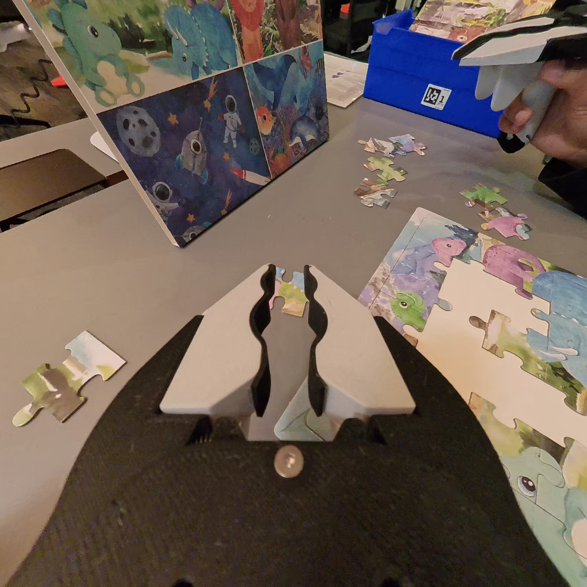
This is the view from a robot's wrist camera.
Prompt: Find the distance between the surface at (577, 240) and the camera.
Response: About 295 mm.

Prompt: distance from camera to the surface at (129, 420)?
Response: About 61 mm.

Prompt: What's the straight distance from the surface at (372, 368) over to the surface at (454, 218)?
Response: About 307 mm.

